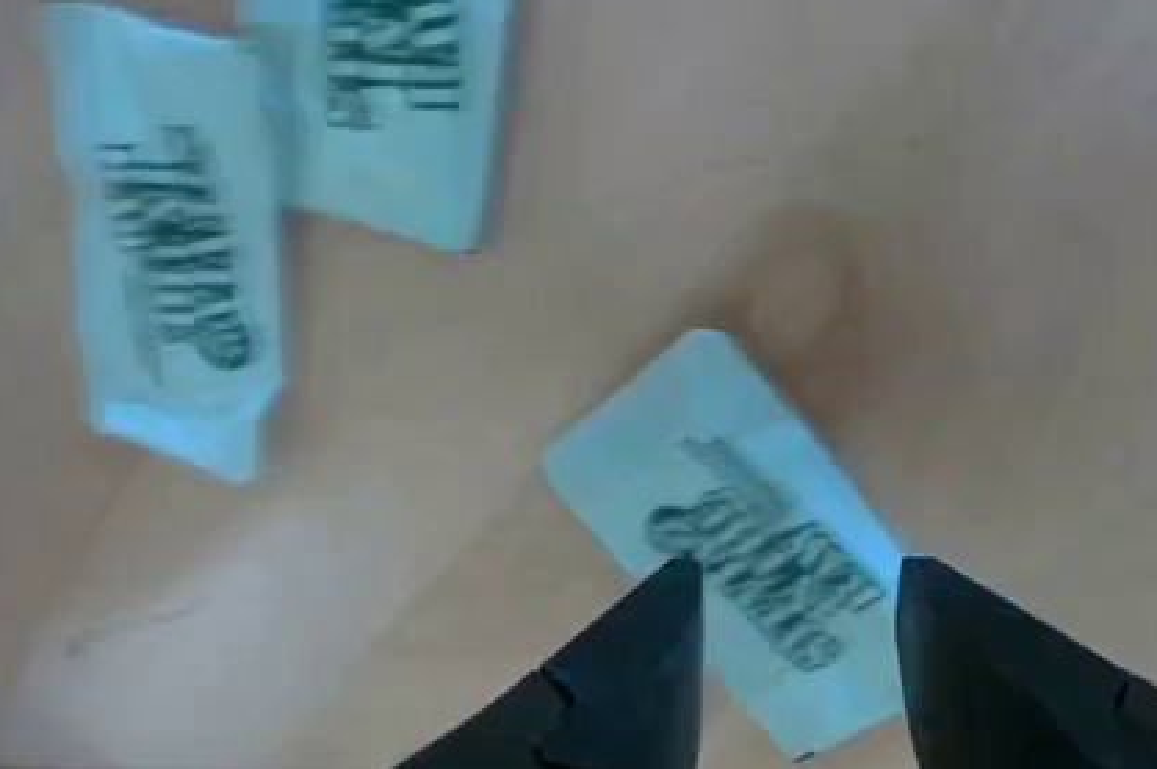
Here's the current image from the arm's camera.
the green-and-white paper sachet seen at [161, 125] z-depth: 11.9 centimetres
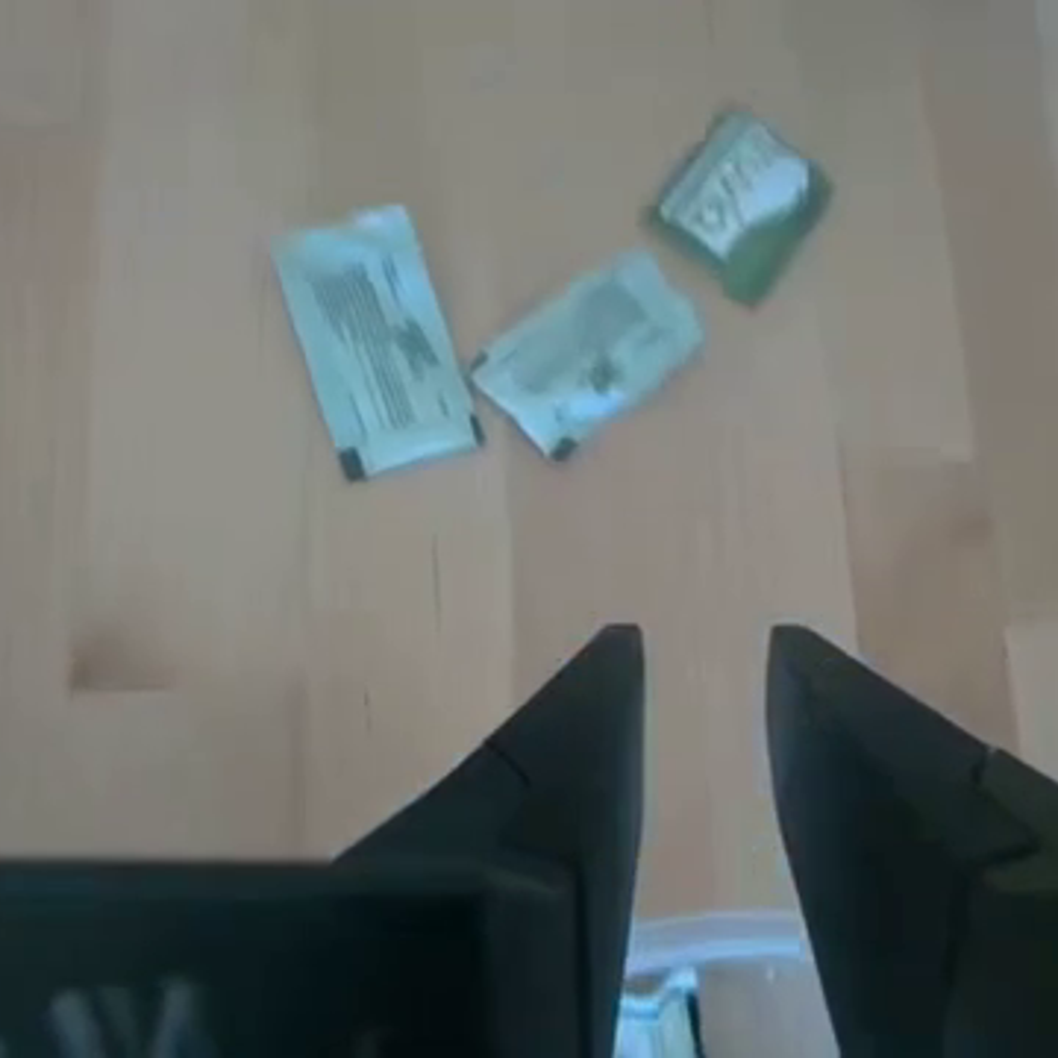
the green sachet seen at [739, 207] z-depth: 27.1 centimetres
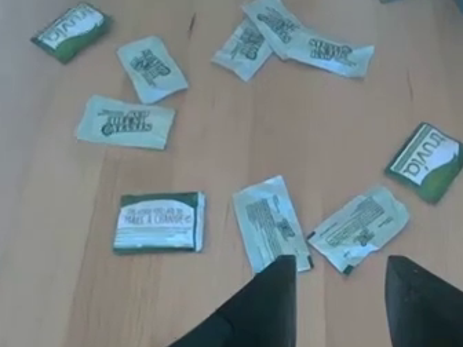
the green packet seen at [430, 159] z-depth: 29.5 centimetres
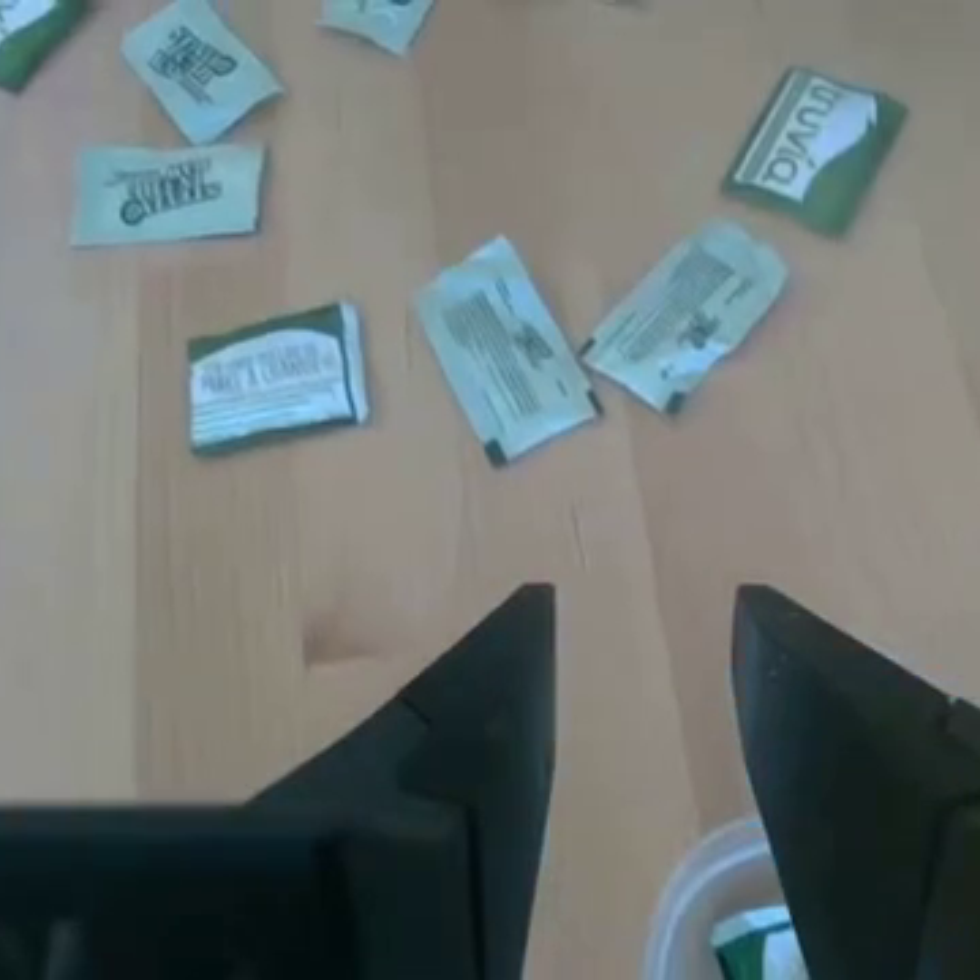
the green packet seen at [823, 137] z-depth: 26.8 centimetres
